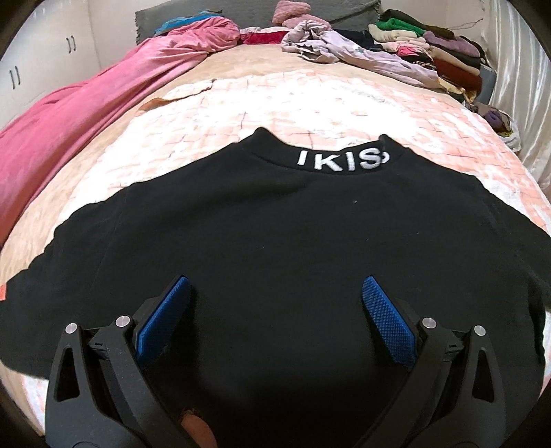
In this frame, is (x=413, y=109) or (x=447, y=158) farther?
(x=413, y=109)

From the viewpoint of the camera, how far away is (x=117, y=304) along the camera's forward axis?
0.318ft

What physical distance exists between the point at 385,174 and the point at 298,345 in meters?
0.149

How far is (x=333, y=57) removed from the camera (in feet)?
1.857

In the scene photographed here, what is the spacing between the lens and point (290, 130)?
0.231 m

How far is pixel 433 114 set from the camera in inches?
12.47

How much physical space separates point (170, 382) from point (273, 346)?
61mm

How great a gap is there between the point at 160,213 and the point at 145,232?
0.73 inches

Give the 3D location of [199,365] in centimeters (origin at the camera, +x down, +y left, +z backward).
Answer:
(7.4, 3.9, -8.5)

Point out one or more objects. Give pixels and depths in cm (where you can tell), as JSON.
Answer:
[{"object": "bed", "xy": [275, 103], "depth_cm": 28.9}, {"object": "pale lilac garment", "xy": [361, 55], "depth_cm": 54.8}, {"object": "crumpled pink satin quilt", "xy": [86, 113]}, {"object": "black long-sleeved sweatshirt", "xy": [268, 248], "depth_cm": 12.2}]

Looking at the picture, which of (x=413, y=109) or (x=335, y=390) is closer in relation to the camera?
(x=335, y=390)

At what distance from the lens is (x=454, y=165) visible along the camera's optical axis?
200 millimetres

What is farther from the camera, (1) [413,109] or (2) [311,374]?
(1) [413,109]

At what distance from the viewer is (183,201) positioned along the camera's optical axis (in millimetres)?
142

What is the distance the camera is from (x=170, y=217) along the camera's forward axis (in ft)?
0.442

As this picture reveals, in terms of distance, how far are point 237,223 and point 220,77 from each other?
0.510 metres

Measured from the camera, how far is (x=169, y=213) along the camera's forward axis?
136 millimetres

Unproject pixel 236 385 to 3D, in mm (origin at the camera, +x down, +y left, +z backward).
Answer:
(81, 19, -79)
